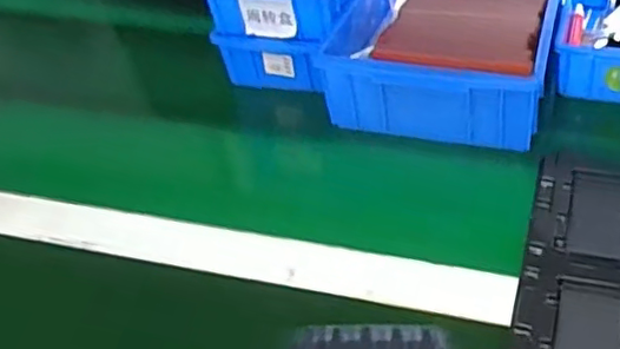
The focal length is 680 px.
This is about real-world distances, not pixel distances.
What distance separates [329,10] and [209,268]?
0.26 m

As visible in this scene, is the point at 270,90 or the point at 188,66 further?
the point at 188,66

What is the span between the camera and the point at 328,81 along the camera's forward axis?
61.2 centimetres

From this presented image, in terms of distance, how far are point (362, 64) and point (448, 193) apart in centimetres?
33.7

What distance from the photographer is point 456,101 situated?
22.74 inches

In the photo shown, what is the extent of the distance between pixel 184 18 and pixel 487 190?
47.8cm

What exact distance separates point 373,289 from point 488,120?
0.18 m

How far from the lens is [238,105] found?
30.73 inches

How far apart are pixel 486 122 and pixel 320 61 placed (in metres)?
0.16

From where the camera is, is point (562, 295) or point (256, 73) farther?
point (256, 73)

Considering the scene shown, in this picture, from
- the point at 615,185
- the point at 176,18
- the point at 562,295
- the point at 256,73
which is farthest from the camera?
the point at 176,18

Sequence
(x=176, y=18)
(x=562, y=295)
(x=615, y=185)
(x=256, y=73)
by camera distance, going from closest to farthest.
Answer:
(x=562, y=295) → (x=615, y=185) → (x=256, y=73) → (x=176, y=18)

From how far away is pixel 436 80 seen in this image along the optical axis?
57.8cm

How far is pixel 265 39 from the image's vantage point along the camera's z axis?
680 mm

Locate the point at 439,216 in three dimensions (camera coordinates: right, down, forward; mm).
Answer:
(172, 56, 893)

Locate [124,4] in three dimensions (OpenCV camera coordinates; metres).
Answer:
(-0.254, -0.240, 1.001)

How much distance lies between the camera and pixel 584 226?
0.50 m

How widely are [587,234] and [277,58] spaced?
351 millimetres

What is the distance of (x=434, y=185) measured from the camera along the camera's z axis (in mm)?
871

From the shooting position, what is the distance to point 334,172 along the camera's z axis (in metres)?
0.85

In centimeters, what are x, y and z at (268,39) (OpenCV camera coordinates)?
(-3.9, -13.3, 67.8)

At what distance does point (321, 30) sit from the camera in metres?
0.64

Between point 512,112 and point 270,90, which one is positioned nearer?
point 512,112
